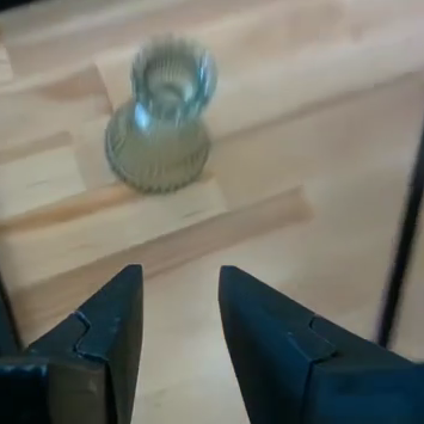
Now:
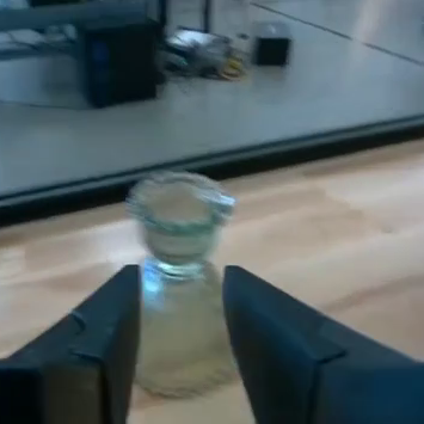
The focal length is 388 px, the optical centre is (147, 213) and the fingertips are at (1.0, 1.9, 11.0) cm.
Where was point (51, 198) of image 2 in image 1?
out of view
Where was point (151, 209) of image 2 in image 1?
[144, 76]
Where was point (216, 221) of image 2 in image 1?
[202, 99]
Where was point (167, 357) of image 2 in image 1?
[151, 168]
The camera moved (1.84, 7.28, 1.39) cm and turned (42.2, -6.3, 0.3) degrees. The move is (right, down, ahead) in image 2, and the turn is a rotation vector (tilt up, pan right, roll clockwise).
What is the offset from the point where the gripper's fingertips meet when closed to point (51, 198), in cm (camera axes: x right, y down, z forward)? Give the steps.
In image 1: out of view, so can't triangulate
Depth: about 29.1 cm
Right of the camera = (x - centre x) * depth / focal length = (51 - 147) * 29.1 / 388 = -7.2 cm
Down from the camera = (y - centre y) * depth / focal length = (198 - 213) * 29.1 / 388 = -1.1 cm
Offset = (right, down, depth) - fingertips = (-7.2, -1.1, 29.1) - (1.0, 1.9, 11.0) = (-8.2, -3.0, 18.1) cm
Between the fingers? no
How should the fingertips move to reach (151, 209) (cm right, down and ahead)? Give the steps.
In image 1: (144, 76)
Lens distortion: small
Without the rotation = (144, 76) rotated by (-42.2, 6.3, -0.3) degrees = (189, 376)
Shift in y = 376 - 209 = 167 px
Pixels from centre = 376 - 213 = 163 px
Depth = (focal length * move down - pixels from centre * move ahead) / shift = (388 * 7.28 - 163 * 1.39) / 167 = (2824.64 - 226.57) / 167 = 2598.07 / 167 = 15.6 cm
Right of the camera = (x - centre x) * depth / focal length = (151 - 147) * 15.6 / 388 = 0.2 cm
Down from the camera = (y - centre y) * depth / focal length = (209 - 213) * 15.6 / 388 = -0.2 cm
Offset = (right, down, depth) - fingertips = (0.2, -0.2, 15.6) - (1.0, 1.9, 11.0) = (-0.8, -2.1, 4.6) cm
Between the fingers? no
